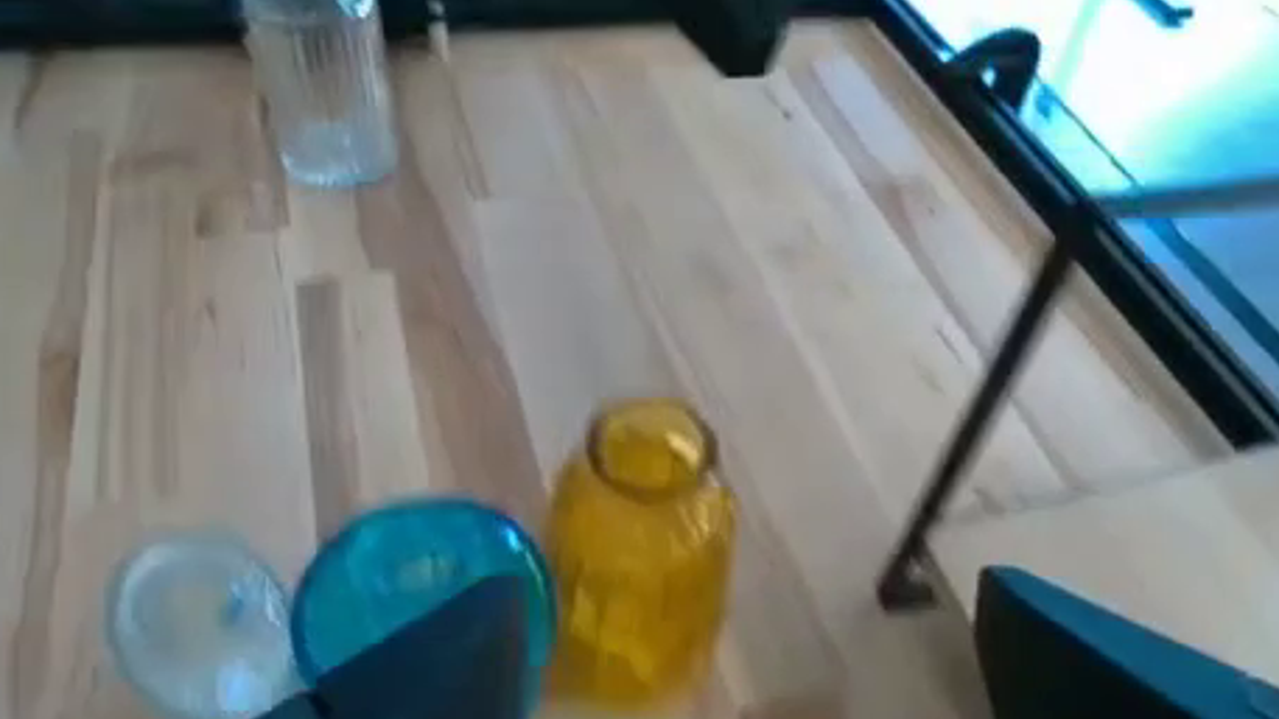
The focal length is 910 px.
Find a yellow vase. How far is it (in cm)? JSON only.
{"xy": [642, 499], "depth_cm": 24.3}
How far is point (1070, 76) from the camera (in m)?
2.452
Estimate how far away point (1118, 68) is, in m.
2.511
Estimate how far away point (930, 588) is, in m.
0.347
